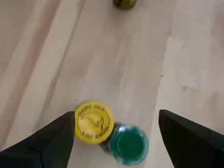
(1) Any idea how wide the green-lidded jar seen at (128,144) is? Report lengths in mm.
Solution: 45 millimeters
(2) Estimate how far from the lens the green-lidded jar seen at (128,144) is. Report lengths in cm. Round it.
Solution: 18 centimeters
